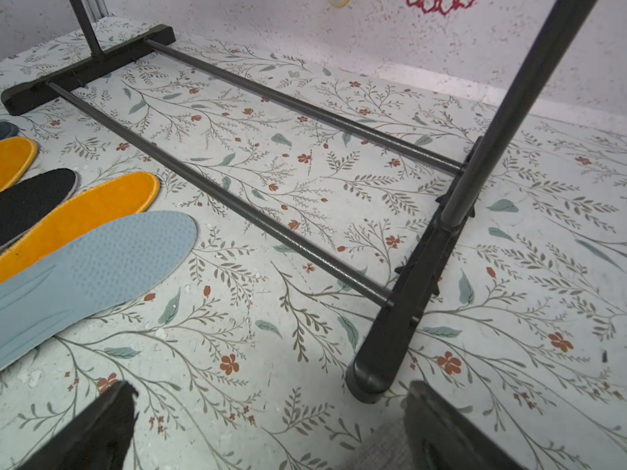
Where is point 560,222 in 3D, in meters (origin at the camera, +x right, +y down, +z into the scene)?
(0.244, -0.012, 0.338)

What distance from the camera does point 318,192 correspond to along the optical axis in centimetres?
33.3

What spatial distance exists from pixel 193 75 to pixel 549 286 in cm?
53.6

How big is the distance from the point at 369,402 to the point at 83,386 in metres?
0.208

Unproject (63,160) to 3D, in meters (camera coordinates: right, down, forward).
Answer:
(-0.320, -0.090, 0.328)

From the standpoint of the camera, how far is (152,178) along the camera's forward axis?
31.6cm

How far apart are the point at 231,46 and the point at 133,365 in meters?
0.555

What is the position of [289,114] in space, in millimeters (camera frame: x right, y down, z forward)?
(-38, -163, 421)

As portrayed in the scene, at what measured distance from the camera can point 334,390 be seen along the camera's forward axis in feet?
0.706

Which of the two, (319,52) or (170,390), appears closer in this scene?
(170,390)

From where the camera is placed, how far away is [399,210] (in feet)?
1.072

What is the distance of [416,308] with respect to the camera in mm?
234

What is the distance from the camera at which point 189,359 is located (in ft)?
0.701

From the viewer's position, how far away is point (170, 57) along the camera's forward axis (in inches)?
19.86

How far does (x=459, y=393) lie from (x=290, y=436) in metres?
0.123

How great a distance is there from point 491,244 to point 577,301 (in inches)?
2.84

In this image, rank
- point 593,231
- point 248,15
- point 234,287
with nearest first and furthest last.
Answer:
point 234,287, point 593,231, point 248,15

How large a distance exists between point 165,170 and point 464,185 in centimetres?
31.1

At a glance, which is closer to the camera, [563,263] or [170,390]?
[170,390]

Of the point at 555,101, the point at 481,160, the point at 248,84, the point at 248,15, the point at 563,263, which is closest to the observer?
the point at 481,160

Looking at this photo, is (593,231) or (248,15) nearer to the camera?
(593,231)

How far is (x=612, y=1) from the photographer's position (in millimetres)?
405

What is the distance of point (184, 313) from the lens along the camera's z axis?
0.235 metres
